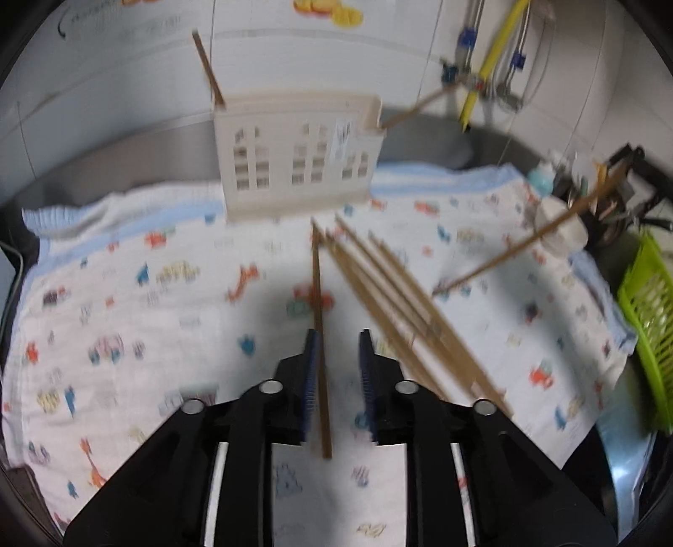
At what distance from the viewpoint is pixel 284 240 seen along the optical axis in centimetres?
28.6

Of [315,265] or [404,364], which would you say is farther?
[315,265]

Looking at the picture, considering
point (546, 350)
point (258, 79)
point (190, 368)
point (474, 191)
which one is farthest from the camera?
point (474, 191)

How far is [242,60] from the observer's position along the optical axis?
0.756 ft

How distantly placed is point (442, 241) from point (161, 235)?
36.2 centimetres

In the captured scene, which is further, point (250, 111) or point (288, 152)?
point (288, 152)

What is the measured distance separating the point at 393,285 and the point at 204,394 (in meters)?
0.203

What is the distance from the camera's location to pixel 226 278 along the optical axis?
241 millimetres

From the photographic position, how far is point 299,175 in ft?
0.891

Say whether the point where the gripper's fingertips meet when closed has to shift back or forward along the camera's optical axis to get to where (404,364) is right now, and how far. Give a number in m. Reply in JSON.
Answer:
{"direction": "forward", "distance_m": 0.077}

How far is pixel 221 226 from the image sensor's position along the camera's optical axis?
0.942ft

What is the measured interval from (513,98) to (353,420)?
573 millimetres

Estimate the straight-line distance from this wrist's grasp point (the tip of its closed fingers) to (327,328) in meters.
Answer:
0.095

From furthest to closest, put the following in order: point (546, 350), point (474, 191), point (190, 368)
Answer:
point (474, 191), point (546, 350), point (190, 368)

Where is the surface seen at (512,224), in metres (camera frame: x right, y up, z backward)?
(0.317, 0.086, -0.390)

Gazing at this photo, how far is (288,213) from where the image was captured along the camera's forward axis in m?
0.308

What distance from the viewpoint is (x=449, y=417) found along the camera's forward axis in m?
0.063

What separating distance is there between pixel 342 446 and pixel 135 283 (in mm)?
255

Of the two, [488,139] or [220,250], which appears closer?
[220,250]

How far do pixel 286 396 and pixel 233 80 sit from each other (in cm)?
35.6

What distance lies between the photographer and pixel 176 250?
25.3 centimetres

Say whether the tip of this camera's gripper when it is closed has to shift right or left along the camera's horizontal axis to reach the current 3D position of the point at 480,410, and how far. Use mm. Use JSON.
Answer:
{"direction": "right", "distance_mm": 43}

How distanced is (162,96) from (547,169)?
0.685 m

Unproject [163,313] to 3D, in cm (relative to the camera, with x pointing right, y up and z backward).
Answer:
(-16.5, -3.9, -20.3)

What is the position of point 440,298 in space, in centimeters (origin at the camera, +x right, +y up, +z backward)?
(11.0, -2.9, -26.4)

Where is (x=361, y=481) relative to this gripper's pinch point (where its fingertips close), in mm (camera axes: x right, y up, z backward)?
(17, -119, -14)

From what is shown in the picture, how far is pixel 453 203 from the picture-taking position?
0.395 m
